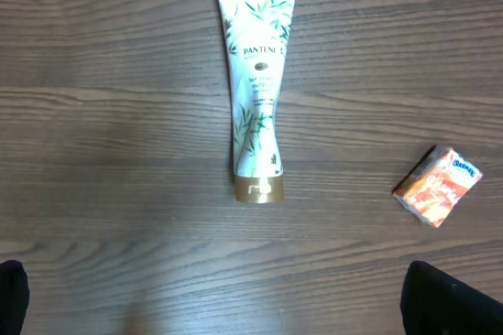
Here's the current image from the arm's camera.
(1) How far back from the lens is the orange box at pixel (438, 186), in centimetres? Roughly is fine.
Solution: Roughly 36 centimetres.
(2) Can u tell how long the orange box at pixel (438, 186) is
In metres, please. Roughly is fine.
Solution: Roughly 0.08 metres.
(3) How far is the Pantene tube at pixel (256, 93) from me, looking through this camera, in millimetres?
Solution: Roughly 341 millimetres.
